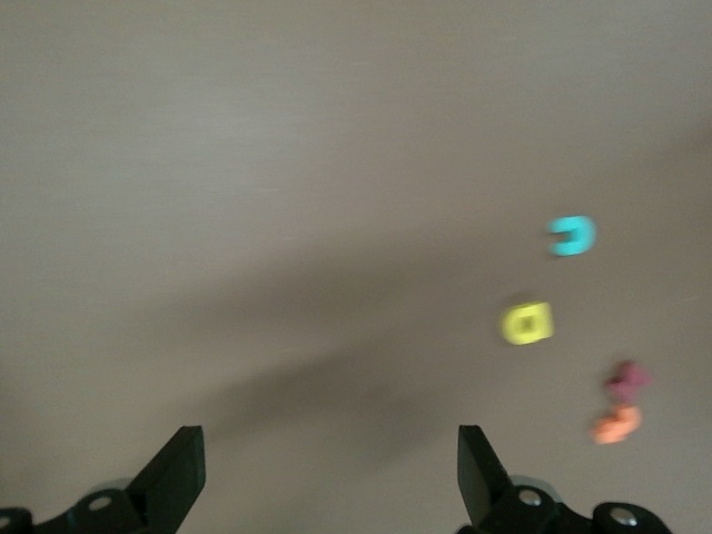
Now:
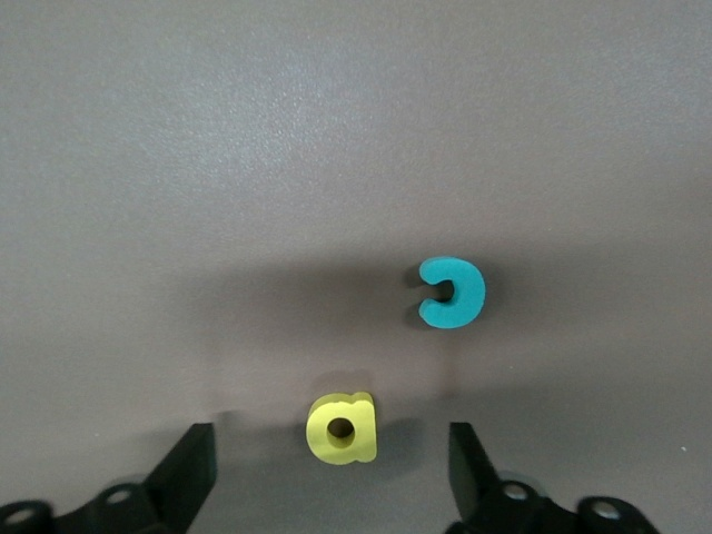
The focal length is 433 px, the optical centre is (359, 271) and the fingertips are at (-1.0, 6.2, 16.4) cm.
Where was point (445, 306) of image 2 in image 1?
[570, 243]
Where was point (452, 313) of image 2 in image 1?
[574, 246]
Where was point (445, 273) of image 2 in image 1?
[567, 226]
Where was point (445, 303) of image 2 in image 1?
[569, 241]
